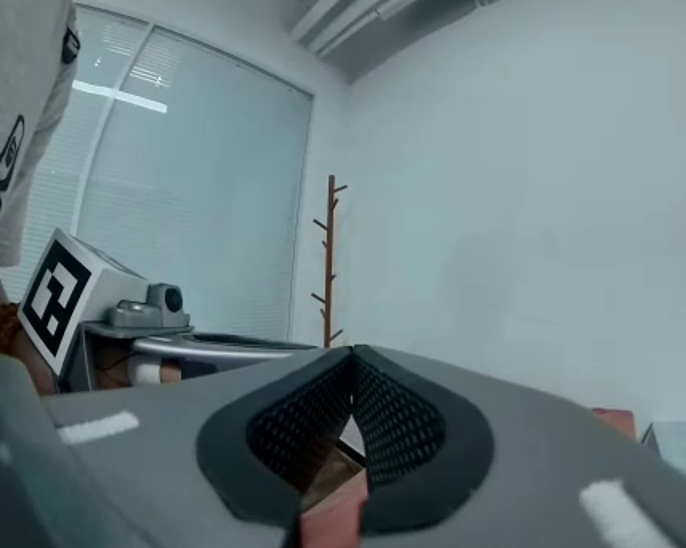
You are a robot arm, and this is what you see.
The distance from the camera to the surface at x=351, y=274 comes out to one hundred thirty-eight centimetres.
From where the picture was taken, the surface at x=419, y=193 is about one hundred five centimetres away.
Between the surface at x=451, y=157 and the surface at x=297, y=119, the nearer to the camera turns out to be the surface at x=451, y=157.
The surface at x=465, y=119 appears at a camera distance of eighty-five centimetres.
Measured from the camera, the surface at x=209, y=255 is one hundred eight centimetres away.
